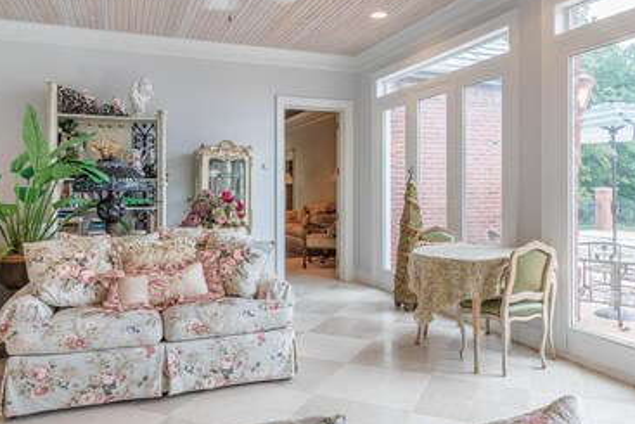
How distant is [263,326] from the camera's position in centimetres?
351

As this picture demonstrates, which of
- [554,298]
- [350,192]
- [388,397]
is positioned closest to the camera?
[388,397]

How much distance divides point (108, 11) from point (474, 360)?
14.4 feet

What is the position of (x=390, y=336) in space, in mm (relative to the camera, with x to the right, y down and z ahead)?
(620, 1048, 4538)

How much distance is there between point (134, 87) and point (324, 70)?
2.42m

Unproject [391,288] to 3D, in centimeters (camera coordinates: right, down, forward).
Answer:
(88, 88, 622)

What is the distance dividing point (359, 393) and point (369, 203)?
352 cm

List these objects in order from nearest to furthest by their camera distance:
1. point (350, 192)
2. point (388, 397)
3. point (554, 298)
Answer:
point (388, 397) < point (554, 298) < point (350, 192)

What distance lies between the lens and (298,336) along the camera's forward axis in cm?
455

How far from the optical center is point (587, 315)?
375cm

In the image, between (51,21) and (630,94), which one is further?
(51,21)

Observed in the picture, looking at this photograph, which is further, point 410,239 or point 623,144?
point 410,239

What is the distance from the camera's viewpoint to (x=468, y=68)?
4.79 m

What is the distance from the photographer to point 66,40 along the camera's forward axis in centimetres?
545

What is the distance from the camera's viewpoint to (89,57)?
558cm

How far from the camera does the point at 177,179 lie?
237 inches

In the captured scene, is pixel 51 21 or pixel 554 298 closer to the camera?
pixel 554 298

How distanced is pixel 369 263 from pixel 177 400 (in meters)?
3.79

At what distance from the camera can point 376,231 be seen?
6.48 meters

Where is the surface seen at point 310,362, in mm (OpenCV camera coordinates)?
(-49, 1088, 3908)

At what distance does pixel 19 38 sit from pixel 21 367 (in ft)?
12.4

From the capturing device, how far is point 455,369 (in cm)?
375

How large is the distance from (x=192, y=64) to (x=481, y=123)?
335 centimetres
